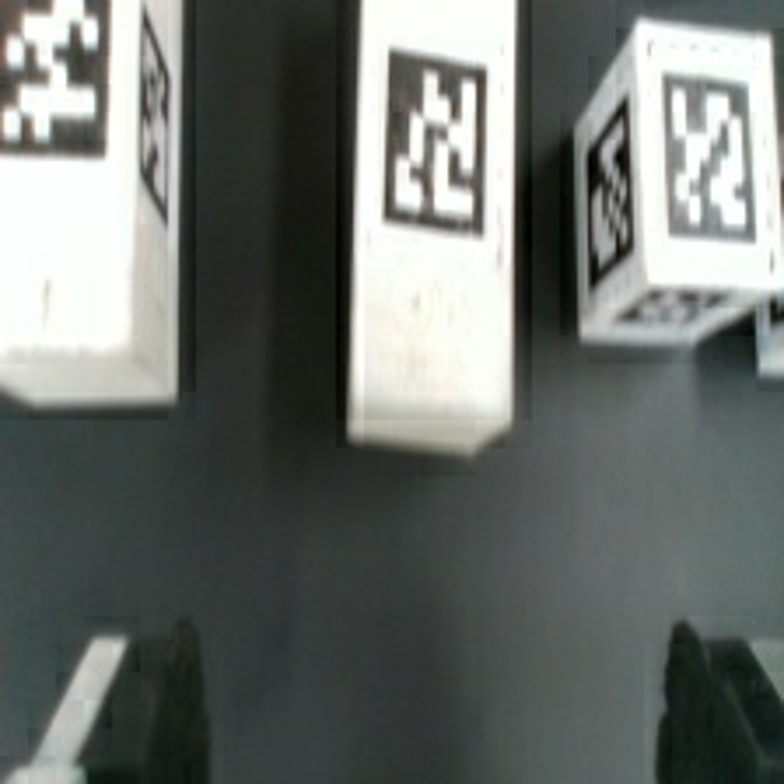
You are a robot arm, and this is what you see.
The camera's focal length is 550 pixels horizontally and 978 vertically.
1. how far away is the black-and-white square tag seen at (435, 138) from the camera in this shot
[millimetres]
106
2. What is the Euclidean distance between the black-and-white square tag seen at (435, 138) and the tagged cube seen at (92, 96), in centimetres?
6.2
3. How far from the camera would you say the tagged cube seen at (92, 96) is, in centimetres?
9.9
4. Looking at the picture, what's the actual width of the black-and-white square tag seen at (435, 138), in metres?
0.018
